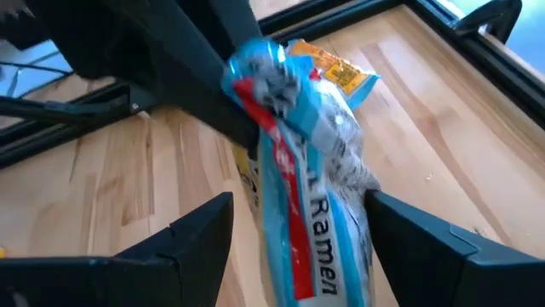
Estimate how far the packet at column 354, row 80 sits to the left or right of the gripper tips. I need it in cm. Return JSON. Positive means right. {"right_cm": 7.3}
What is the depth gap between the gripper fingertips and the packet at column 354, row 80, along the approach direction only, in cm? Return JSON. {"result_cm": 21.6}
